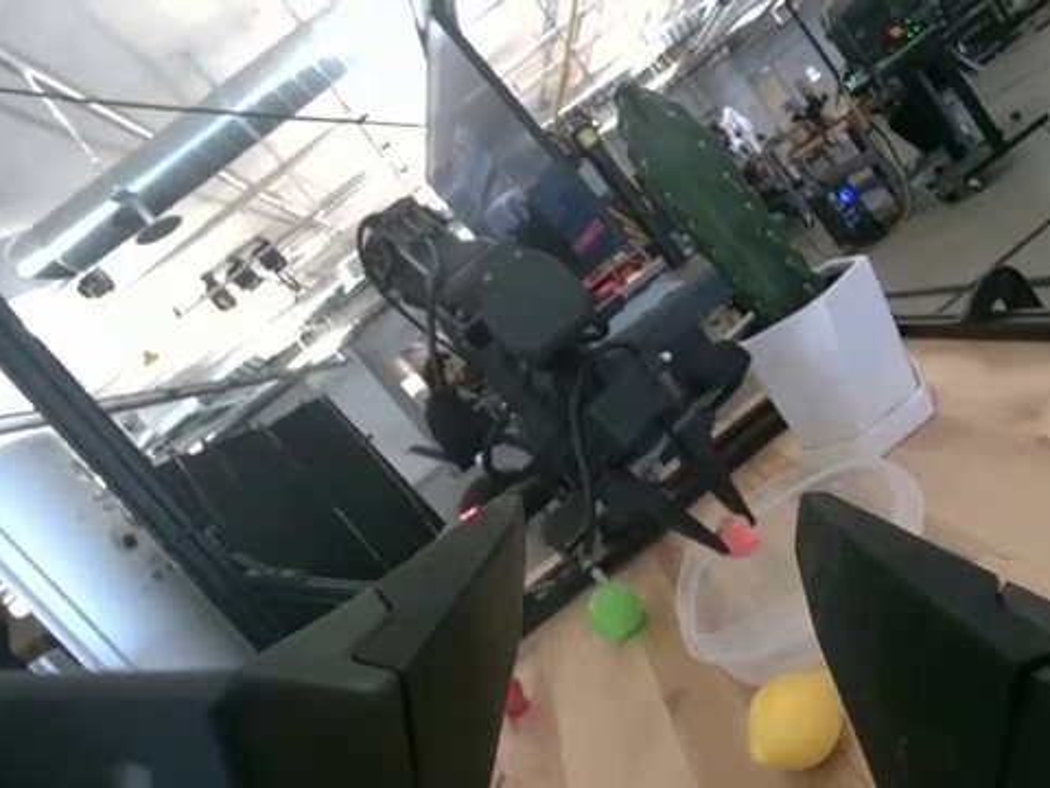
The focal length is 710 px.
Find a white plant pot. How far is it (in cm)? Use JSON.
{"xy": [834, 371], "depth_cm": 56.5}
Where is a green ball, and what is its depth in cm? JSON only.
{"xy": [615, 605], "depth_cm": 62.2}
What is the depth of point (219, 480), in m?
4.921
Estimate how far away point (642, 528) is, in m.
0.765
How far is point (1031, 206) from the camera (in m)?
3.669
